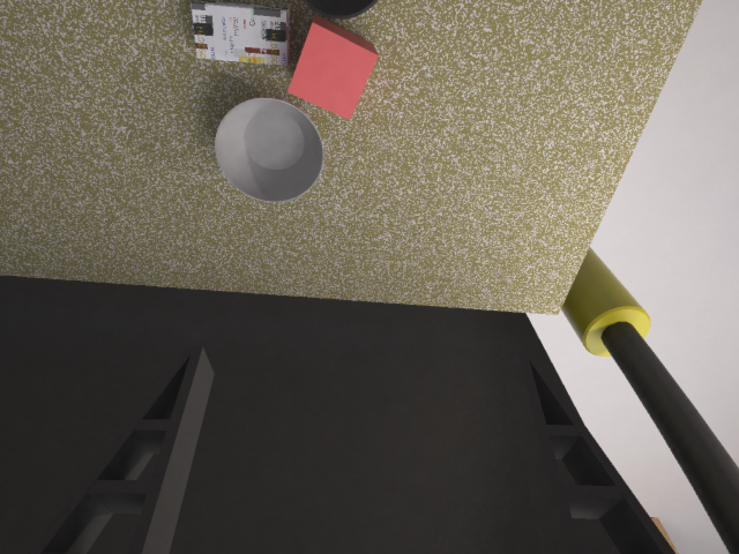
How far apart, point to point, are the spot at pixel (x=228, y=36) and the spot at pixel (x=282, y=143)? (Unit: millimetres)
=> Approx. 107 millimetres.
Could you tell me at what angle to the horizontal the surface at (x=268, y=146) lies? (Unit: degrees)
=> Approx. 0 degrees.
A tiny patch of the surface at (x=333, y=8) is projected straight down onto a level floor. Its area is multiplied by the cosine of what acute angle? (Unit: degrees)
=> Approx. 58 degrees.
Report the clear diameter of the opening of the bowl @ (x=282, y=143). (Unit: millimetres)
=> Approx. 98 millimetres.
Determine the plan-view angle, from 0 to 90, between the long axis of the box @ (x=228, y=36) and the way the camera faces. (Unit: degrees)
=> Approx. 80 degrees.
